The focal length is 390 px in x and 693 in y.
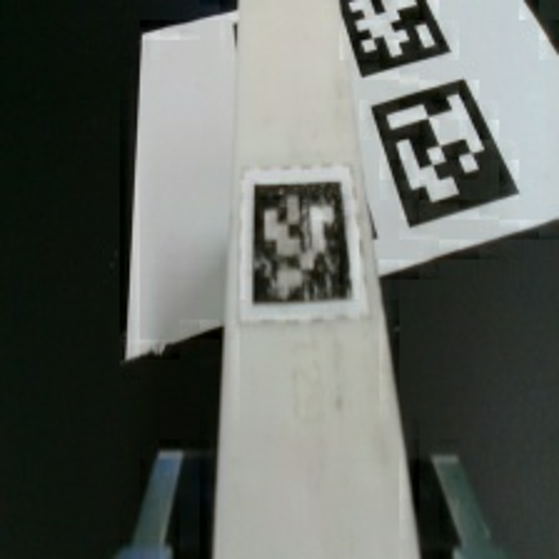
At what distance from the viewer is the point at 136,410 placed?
0.443 feet

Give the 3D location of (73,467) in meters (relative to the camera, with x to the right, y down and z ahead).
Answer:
(-0.068, 0.035, 0.128)

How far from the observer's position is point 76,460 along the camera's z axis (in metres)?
0.129

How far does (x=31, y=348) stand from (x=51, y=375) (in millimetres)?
13

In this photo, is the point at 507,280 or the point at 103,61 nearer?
the point at 507,280

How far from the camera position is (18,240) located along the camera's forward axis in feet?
0.558

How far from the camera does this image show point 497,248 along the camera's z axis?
0.153m

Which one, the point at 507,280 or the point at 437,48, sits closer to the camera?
the point at 507,280

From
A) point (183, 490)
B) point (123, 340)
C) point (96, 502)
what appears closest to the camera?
point (183, 490)

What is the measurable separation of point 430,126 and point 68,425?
0.536ft

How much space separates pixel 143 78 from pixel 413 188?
0.467ft

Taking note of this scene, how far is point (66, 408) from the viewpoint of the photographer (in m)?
0.137

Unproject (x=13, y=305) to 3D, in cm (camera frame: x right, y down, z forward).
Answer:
(-10.7, 0.7, 15.6)

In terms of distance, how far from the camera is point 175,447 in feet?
0.423

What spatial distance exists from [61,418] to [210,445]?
0.175ft

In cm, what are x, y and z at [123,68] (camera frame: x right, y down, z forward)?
(-8.7, -6.3, 21.6)

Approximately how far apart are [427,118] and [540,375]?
8.2 centimetres

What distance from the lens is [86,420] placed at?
13.5 cm

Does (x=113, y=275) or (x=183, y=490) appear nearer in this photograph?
(x=183, y=490)

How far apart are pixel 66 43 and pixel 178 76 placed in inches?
2.96

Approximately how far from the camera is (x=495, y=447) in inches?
4.84

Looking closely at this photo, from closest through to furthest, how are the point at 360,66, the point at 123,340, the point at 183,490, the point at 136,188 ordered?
the point at 183,490 → the point at 123,340 → the point at 136,188 → the point at 360,66

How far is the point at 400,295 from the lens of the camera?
0.147m
